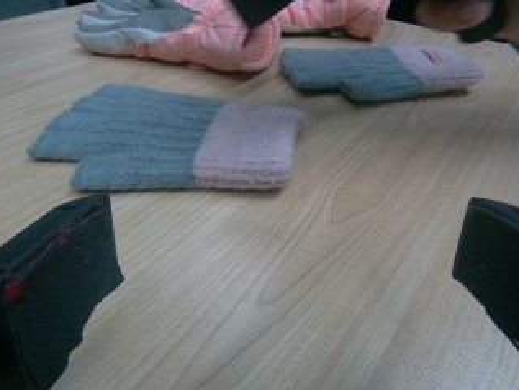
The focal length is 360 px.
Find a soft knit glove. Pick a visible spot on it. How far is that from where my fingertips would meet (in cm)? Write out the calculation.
Where the fingertips would meet: at (282, 220), depth ≈ 11.4 cm
Soft knit glove: at (151, 140), depth ≈ 21.5 cm
Forward = object depth - fingertip depth = 21.5 - 11.4 = 10.1 cm
Right of the fingertips ≈ -7.1 cm
Down from the fingertips ≈ -4.2 cm
Distance = sqrt(forward^2 + right^2 + down^2) = sqrt(10.1^2 + (-7.1)^2 + (-4.2)^2) = 13.0 cm
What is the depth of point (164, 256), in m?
0.158
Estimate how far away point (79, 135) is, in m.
0.217
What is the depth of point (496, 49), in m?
0.382
